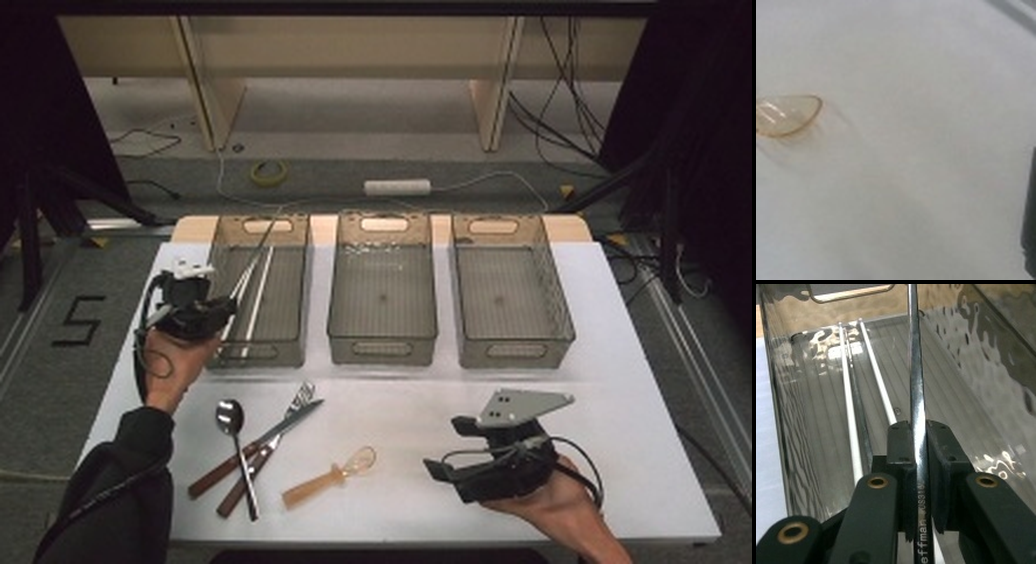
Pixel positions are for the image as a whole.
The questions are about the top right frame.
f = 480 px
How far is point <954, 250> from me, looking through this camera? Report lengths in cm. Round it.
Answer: 19
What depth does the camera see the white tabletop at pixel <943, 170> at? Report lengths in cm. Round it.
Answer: 21
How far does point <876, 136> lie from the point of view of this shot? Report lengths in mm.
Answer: 218
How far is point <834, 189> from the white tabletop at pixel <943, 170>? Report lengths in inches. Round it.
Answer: 2
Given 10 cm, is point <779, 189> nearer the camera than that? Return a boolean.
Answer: false
